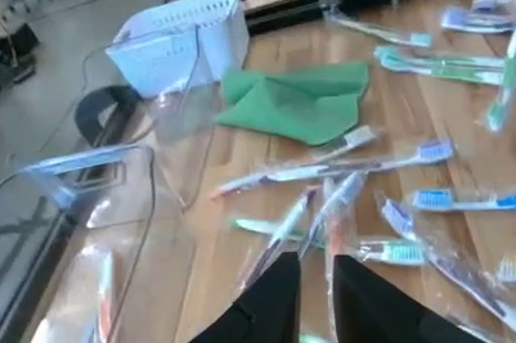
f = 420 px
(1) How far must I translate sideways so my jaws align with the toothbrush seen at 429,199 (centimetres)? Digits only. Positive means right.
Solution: 11.2
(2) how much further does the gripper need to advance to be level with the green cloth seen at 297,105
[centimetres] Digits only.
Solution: 39.8
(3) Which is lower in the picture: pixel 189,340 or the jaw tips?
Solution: pixel 189,340
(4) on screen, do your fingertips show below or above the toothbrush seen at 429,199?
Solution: below
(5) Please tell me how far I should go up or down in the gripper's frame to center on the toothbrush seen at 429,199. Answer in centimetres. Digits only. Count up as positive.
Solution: -5.5
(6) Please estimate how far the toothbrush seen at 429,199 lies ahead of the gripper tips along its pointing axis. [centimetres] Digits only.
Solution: 22.7
